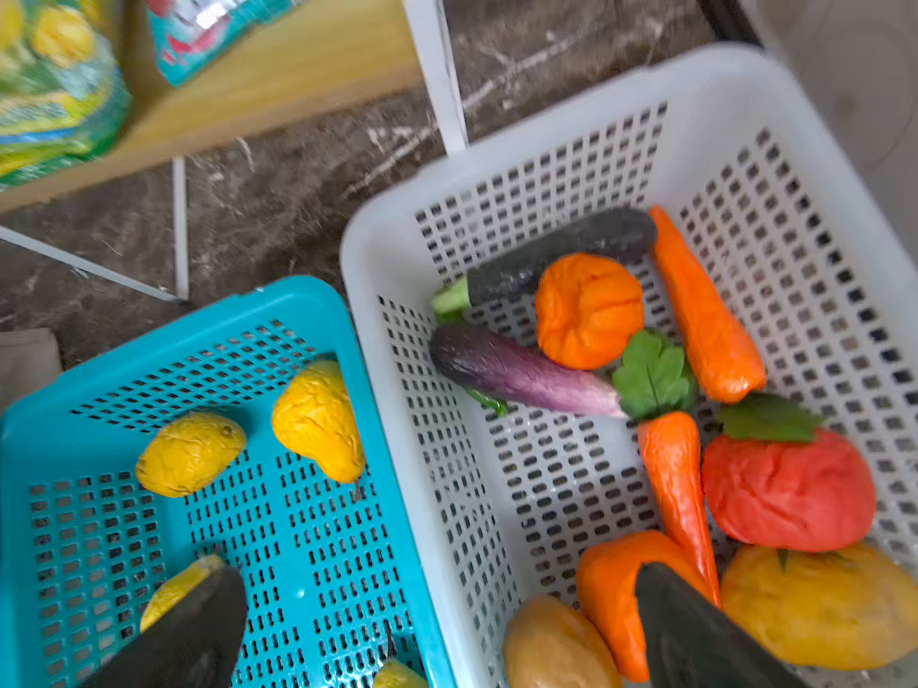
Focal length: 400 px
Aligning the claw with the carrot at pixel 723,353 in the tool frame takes 18.3 cm to the right and 2.6 cm down.
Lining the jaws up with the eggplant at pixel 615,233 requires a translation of 12.3 cm to the right and 3.4 cm up.
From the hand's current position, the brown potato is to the right.
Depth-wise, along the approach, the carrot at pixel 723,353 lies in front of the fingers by 16.6 cm.
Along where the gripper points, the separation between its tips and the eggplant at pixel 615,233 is 21.9 cm.
